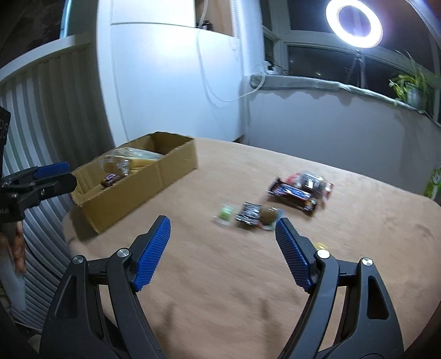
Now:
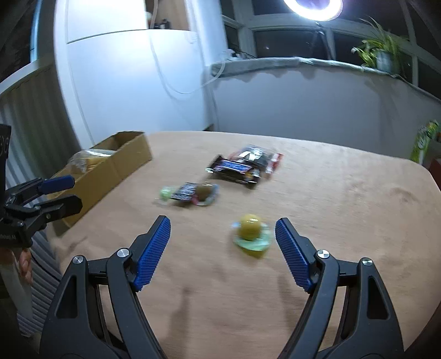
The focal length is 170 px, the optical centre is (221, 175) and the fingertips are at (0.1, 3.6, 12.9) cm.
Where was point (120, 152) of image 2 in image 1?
[168, 157]
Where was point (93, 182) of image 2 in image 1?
[134, 187]
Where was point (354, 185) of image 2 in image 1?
[388, 220]
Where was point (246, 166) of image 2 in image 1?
[305, 193]
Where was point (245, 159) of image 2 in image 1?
[304, 186]
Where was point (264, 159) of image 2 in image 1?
[320, 188]
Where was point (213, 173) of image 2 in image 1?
[273, 196]
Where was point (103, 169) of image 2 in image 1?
[147, 174]
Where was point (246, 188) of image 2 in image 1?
[305, 215]
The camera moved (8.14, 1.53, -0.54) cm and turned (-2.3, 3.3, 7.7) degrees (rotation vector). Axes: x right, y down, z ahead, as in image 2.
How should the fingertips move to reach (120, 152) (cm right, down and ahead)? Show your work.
In image 1: (168, 157)
Lens distortion: too large to triangulate
Depth: about 28.2 cm
Right of the camera: about -19.2 cm
Down from the camera: about -4.4 cm
From the fingertips = (right, down, depth) - fingertips = (-19.2, -4.4, 28.2) - (0.1, 3.6, 12.9) = (-19.3, -8.0, 15.3) cm
Would the fingertips close on that exact spot? no
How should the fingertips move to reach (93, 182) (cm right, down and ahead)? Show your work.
In image 1: (134, 187)
Lens distortion: too large to triangulate
Depth: about 23.9 cm
Right of the camera: about -22.7 cm
Down from the camera: about 1.4 cm
From the fingertips = (right, down, depth) - fingertips = (-22.7, 1.4, 23.9) - (0.1, 3.6, 12.9) = (-22.8, -2.2, 11.0) cm
Would the fingertips close on that exact spot? no
